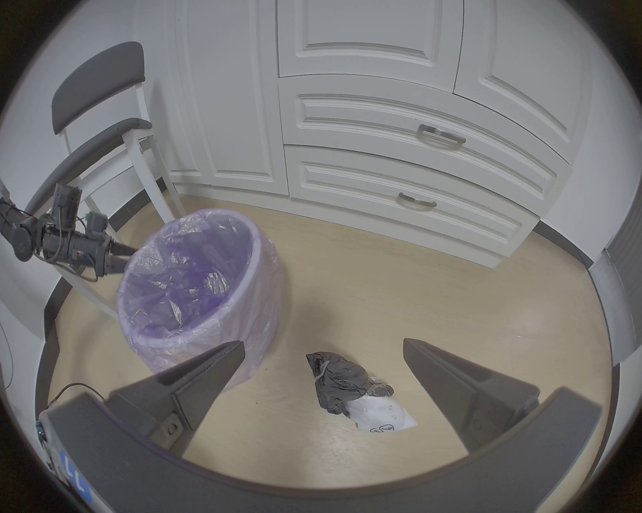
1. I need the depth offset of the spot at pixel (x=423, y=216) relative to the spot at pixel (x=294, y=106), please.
10.5 centimetres
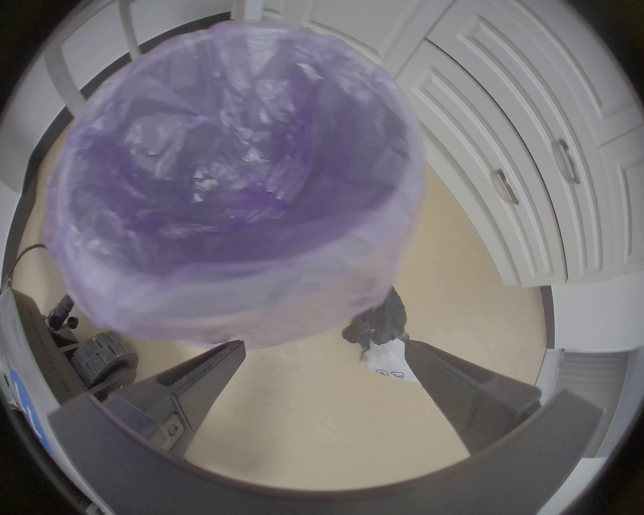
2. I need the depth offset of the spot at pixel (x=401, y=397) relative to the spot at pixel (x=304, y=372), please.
4.1 centimetres
